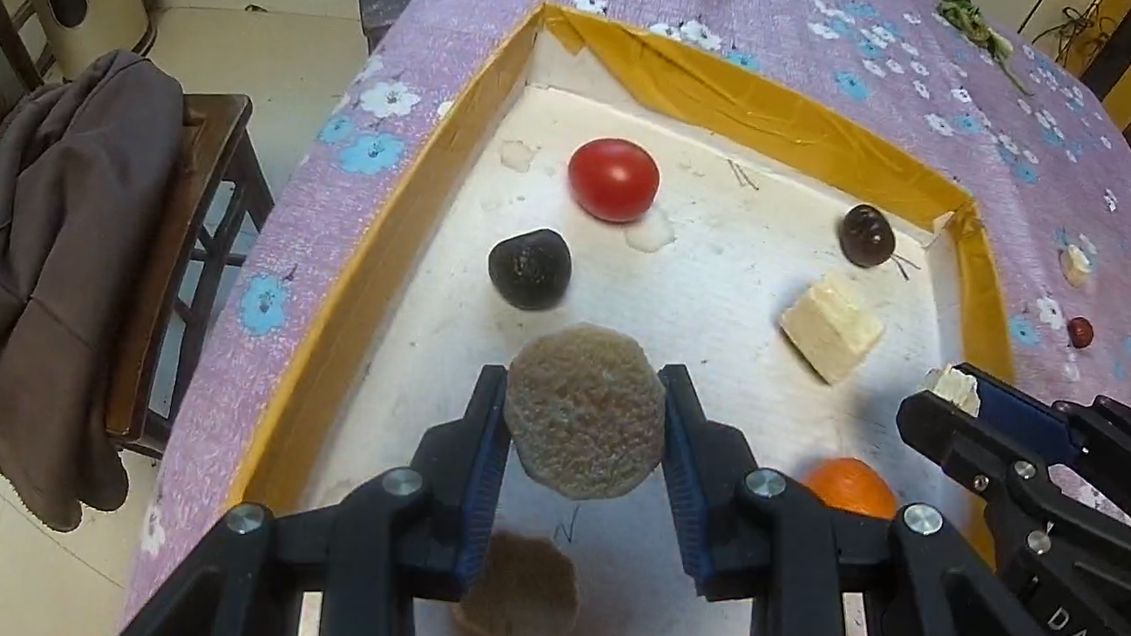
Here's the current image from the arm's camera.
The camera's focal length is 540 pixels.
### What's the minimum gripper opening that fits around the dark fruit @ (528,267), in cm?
Maybe 2.5 centimeters.

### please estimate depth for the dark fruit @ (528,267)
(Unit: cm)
Close to 16.0 centimeters.

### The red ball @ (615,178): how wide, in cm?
Roughly 3.2 centimeters.

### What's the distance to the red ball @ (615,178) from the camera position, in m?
Looks like 0.182 meters.

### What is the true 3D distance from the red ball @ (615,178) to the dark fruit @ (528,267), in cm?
Around 4.6 centimeters.

